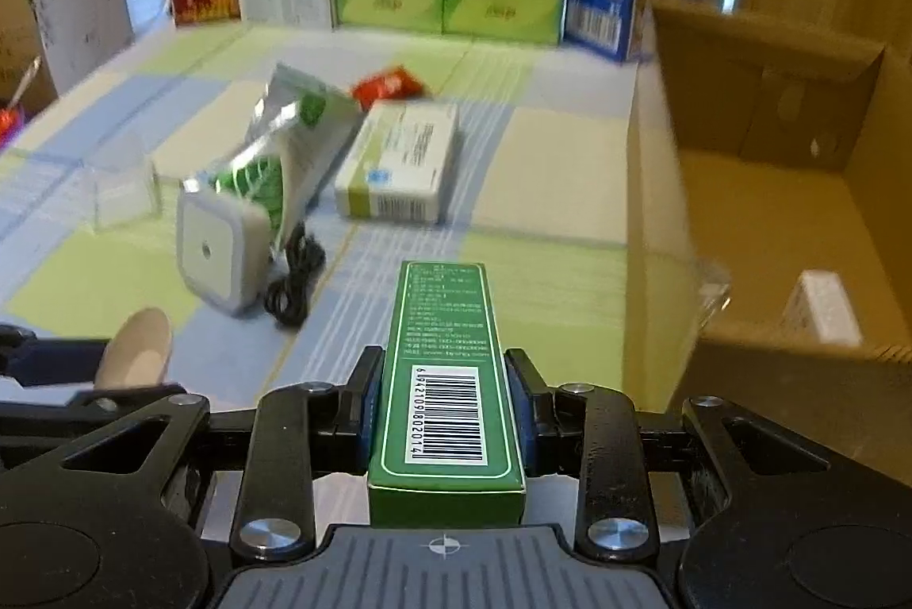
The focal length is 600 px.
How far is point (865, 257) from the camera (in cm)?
37.0
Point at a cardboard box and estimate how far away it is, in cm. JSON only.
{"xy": [495, 9], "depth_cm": 62.9}
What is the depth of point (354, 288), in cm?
36.2
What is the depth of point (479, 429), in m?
0.097
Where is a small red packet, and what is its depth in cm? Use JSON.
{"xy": [394, 84], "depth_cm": 53.3}
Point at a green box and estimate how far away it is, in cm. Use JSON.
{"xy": [446, 468], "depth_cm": 8.8}
